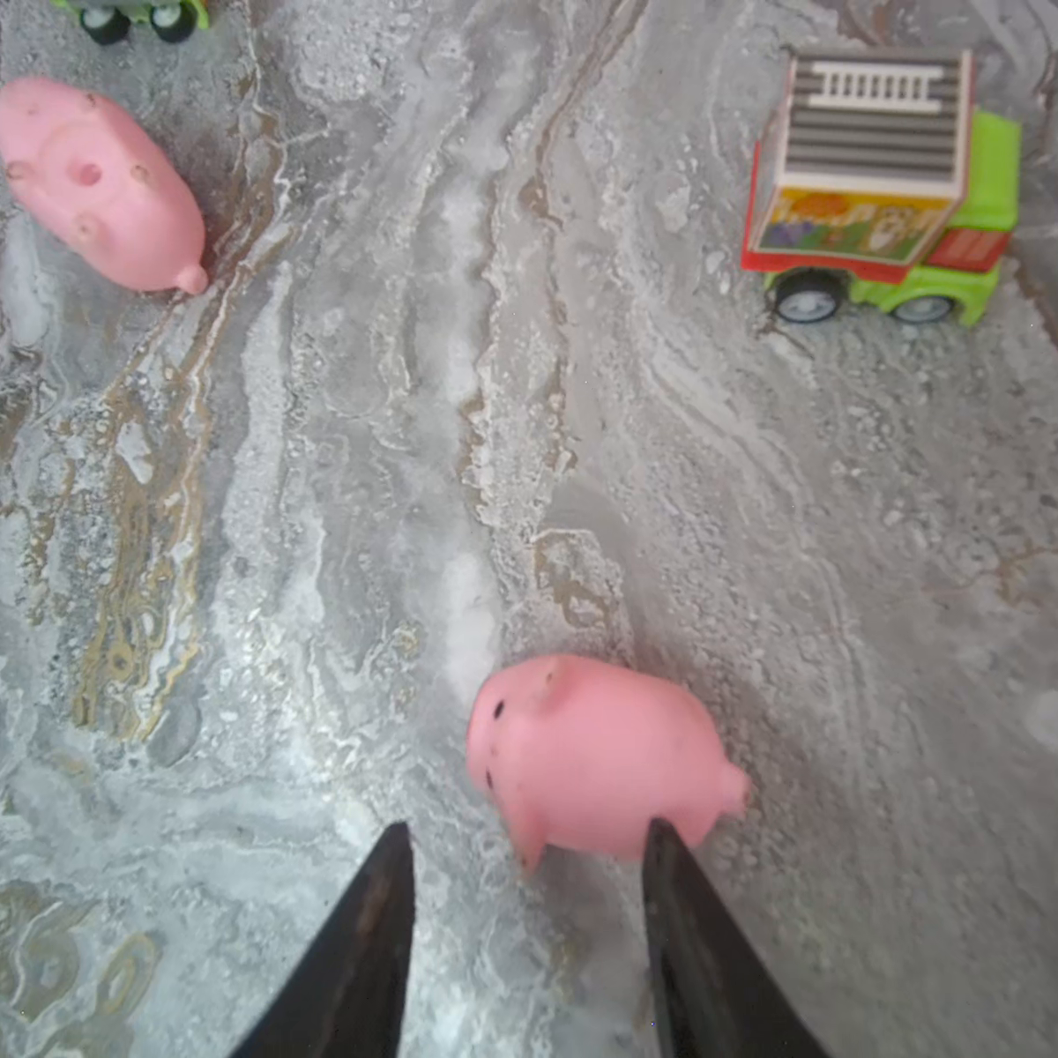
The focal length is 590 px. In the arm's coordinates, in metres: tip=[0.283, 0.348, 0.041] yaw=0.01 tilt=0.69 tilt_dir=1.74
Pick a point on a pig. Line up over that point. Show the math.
Pig: at (587, 750)
Where the gripper would land: (525, 853)
Offset right in the picture: about 0.010 m
Offset up in the picture: about 0.016 m
Picture right, in the arm's axes = (cos(yaw), sin(yaw)) = (cos(0.01), sin(0.01)) = (1.000, 0.010)
Picture up, in the arm's axes = (-sin(yaw), cos(yaw)) = (-0.010, 1.000)
Move = offset right * picture right + offset up * picture up = 0.010 * (1.000, 0.010) + 0.016 * (-0.010, 1.000) = (0.010, 0.016) m
New position = tip + move = (0.283, 0.348) + (0.010, 0.016) = (0.293, 0.364) m
Distance to move = sqrt(0.010^2 + 0.016^2) = 0.019 m
Already lined up (within 0.02 m)? 0.019 < 0.02, so yes
